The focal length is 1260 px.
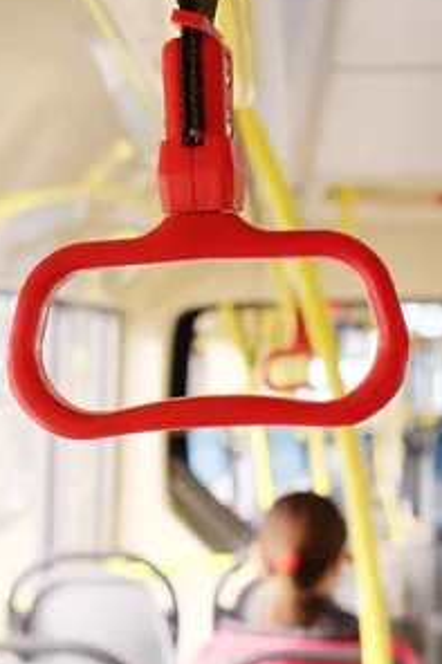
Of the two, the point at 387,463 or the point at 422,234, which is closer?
the point at 422,234

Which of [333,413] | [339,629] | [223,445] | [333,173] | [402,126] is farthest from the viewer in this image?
[223,445]

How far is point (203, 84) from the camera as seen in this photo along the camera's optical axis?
35.8 inches

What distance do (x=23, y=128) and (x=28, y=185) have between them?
34 cm

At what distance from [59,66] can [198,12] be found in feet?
5.64

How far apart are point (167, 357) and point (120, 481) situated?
621 millimetres

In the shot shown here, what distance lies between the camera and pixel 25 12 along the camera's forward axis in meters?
2.15

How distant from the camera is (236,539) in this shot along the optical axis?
5.96 m

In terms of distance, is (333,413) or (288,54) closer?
(333,413)

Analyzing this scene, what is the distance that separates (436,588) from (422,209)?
2.69 m

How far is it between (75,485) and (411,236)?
6.26 feet

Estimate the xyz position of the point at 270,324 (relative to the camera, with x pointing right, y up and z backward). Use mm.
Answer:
(321, 49, -8206)

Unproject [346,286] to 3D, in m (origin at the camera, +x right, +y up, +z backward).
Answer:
(0.57, 0.21, -5.76)

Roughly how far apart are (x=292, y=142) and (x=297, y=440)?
5.89m

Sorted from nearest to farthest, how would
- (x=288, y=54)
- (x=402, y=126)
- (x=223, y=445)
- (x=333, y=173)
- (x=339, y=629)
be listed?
1. (x=288, y=54)
2. (x=339, y=629)
3. (x=402, y=126)
4. (x=333, y=173)
5. (x=223, y=445)

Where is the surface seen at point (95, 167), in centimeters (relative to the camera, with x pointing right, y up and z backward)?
(-35, 45, -359)

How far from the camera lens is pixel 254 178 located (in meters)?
4.20

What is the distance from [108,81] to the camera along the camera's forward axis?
9.31ft

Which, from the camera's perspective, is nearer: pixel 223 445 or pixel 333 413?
pixel 333 413

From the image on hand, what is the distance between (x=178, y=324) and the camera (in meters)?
5.95

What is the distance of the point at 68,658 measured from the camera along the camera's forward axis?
12.0 ft

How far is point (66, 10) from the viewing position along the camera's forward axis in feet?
7.29

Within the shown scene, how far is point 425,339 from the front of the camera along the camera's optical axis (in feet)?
33.7
